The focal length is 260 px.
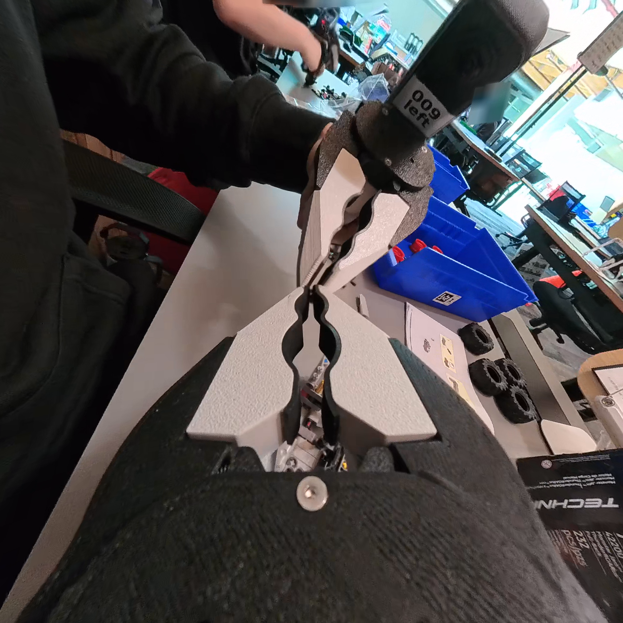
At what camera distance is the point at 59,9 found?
20.0 cm

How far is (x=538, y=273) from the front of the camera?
2.33m

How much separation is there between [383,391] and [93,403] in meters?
0.24

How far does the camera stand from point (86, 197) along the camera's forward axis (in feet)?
1.00

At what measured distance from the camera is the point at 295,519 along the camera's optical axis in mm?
46

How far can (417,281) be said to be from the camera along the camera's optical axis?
41.9cm

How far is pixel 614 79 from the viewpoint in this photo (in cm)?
426.1

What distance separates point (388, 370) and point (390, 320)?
0.33m

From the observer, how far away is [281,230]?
396 mm

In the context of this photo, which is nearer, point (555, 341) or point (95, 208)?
point (95, 208)

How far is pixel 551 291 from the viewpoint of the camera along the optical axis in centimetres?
189.7

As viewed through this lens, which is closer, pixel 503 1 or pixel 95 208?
pixel 503 1

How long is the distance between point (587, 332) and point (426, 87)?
94.35 inches

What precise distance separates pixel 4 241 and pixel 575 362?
3834 millimetres

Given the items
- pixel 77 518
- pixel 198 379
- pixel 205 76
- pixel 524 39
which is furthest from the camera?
pixel 205 76

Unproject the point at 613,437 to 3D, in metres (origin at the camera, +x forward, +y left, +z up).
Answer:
(0.326, -0.377, -0.157)

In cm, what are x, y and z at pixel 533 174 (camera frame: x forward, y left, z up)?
(443.7, -376.5, 232.7)

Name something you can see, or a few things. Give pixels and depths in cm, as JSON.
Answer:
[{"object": "blue bin", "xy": [455, 273], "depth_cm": 39.9}]
